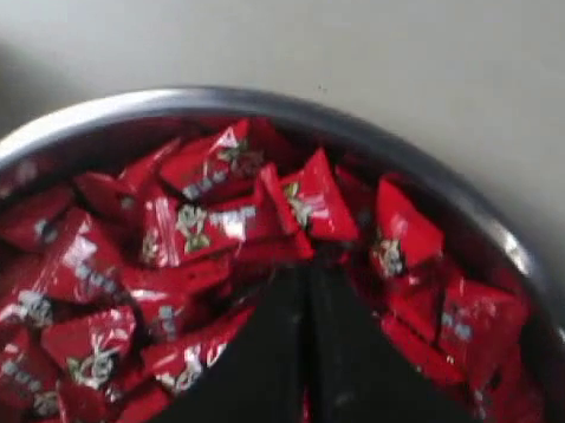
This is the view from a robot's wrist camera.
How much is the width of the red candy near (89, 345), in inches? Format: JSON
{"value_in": 1.0}

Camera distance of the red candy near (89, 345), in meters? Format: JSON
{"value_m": 0.184}

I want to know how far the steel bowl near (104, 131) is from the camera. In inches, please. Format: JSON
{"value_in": 6.8}

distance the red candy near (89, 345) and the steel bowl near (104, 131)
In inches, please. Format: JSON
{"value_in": 2.7}

